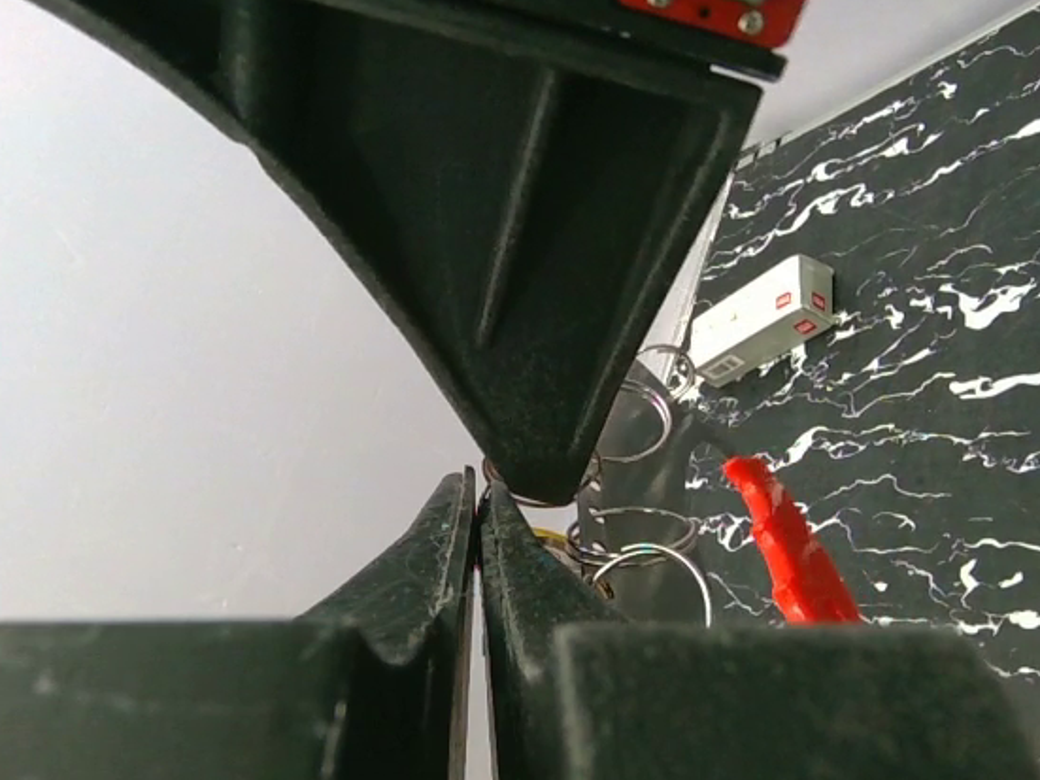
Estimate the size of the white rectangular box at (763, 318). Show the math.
Physical size ≈ 12.1 cm
Edge pixels: (691, 358), (833, 280)
Size in the image = √((833 - 691)² + (358 - 280)²) = 162 px
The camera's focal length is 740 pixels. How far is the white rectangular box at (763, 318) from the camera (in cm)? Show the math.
Depth = focal length · physical size / size in the image = 740 · 12.1 / 162 = 55.3 cm
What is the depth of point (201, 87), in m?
0.092
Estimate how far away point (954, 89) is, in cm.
52.5
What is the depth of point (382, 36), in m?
0.094
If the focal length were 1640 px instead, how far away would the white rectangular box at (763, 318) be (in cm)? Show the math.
Depth = focal length · physical size / size in the image = 1640 · 12.1 / 162 = 122.5 cm
